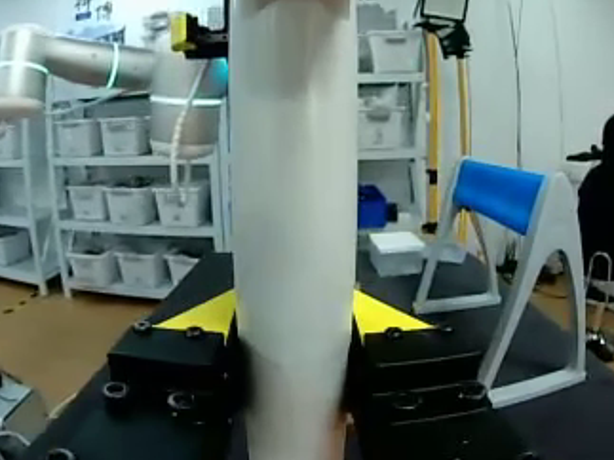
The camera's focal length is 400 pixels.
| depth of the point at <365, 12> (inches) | 95 |
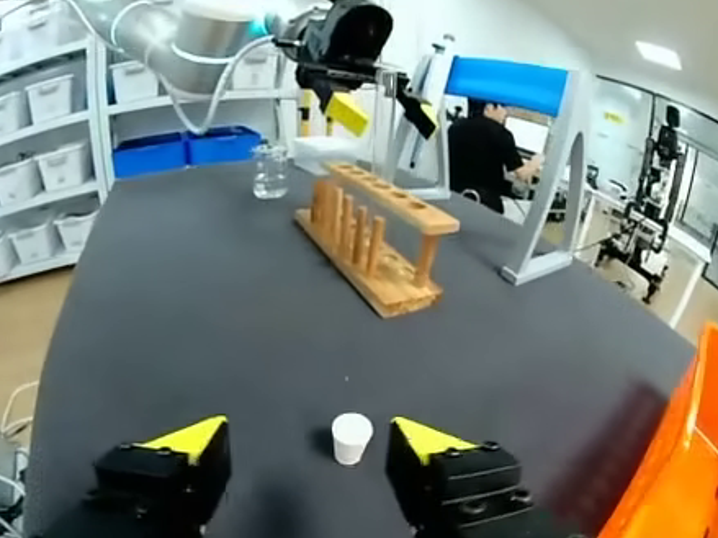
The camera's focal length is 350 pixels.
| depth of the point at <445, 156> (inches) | 24 |
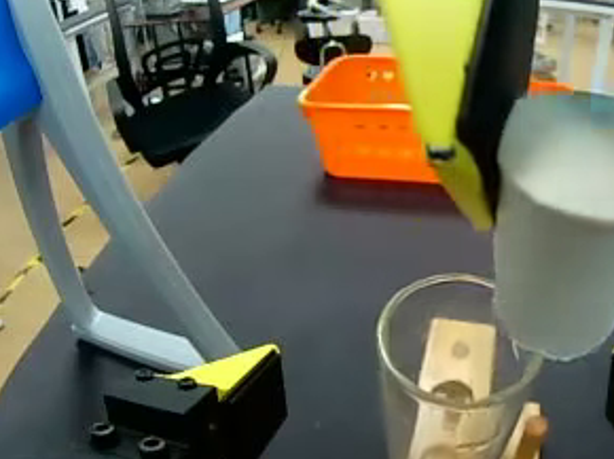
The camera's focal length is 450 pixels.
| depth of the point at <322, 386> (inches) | 11 |
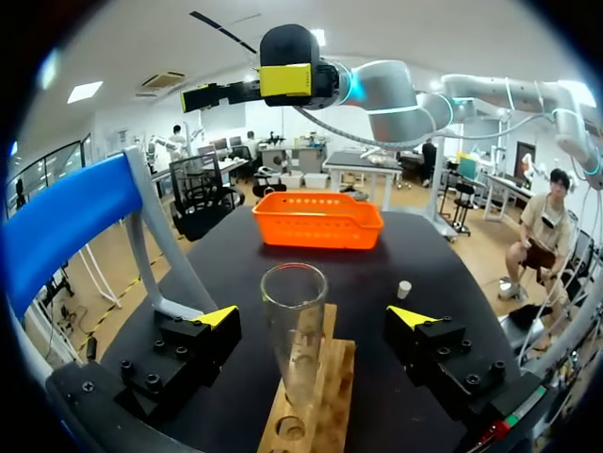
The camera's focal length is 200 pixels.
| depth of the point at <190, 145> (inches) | 93 |
